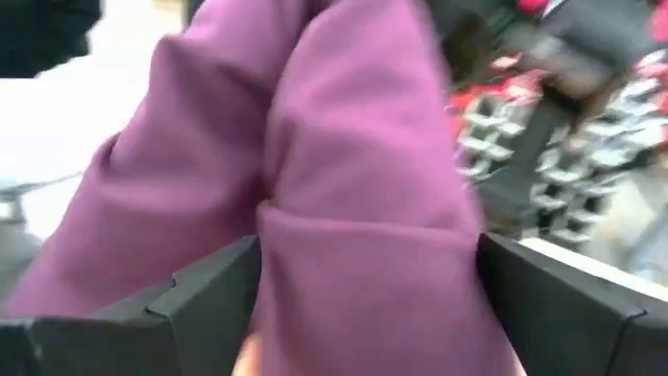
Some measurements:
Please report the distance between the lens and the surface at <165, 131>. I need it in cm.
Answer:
About 11.7cm from the camera.
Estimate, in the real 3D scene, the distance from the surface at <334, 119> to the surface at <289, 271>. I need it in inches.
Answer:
Just about 1.8in.
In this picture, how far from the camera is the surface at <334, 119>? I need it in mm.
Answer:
Its depth is about 100mm.
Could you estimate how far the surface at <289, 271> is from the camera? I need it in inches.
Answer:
Around 3.9in.
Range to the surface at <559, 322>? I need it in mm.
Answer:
Maybe 72mm.
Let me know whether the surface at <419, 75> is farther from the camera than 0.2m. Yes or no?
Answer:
No
